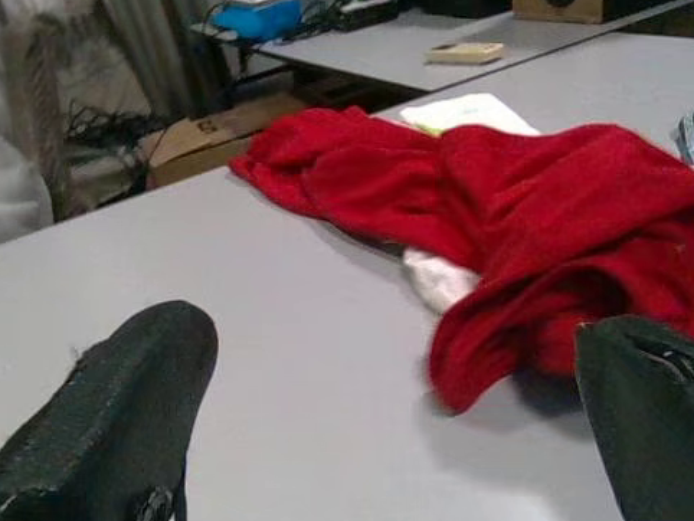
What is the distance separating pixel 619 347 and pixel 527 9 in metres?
1.147

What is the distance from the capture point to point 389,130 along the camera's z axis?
1.744ft

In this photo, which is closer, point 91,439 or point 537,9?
point 91,439

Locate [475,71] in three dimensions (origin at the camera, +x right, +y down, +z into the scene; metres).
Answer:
(0.184, -0.270, 0.858)

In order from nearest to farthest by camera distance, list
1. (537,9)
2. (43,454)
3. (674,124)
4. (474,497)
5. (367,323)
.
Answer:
(43,454), (474,497), (367,323), (674,124), (537,9)

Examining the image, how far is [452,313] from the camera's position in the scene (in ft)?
0.976

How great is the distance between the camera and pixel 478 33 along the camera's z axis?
3.502ft

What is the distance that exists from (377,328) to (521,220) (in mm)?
129

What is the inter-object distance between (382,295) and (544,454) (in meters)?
0.171

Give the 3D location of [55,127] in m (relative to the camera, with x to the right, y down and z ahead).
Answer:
(-0.640, -0.291, 1.296)

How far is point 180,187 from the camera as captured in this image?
0.702 metres

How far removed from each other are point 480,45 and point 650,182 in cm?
70.4

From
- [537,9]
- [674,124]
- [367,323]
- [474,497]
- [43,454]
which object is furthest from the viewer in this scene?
[537,9]

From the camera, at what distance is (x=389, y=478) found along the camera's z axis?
0.275 metres

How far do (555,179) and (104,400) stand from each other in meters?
0.265

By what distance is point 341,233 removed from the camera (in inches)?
19.98

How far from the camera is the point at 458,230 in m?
0.405

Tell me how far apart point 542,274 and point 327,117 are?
1.411 ft

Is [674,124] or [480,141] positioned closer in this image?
[480,141]

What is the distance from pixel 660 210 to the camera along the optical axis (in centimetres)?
26.9

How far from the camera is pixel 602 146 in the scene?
29.4cm

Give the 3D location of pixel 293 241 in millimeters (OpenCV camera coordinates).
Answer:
(-47, -16, 516)

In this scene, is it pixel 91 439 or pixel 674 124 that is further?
pixel 674 124
